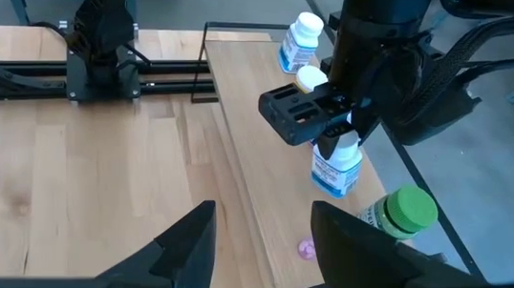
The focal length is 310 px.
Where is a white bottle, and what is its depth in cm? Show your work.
Location: (301, 41)
Edge pixels: (288, 71), (313, 15)
Size in pixels = √((313 - 288)² + (71 - 15)²) = 61 px
True size ≈ 9.0 cm
Depth = focal length · true size / size in pixels = 310 · 9.0 / 61 = 45.7 cm
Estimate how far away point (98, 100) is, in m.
0.574
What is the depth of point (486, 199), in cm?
170.4
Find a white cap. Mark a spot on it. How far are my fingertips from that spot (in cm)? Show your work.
Where the fingertips would meet: pixel (262, 214), depth ≈ 10.9 cm
White cap: pixel (310, 23), depth ≈ 45.2 cm
Ahead = object depth - fingertip depth = 45.2 - 10.9 = 34.3 cm
Right of the fingertips ≈ 10.5 cm
Down from the fingertips ≈ -22.5 cm
Straight-line distance = √(ahead² + right² + down²) = √(34.3² + 10.5² + (-22.5)²) = 42.3 cm
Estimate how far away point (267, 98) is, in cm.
24.9
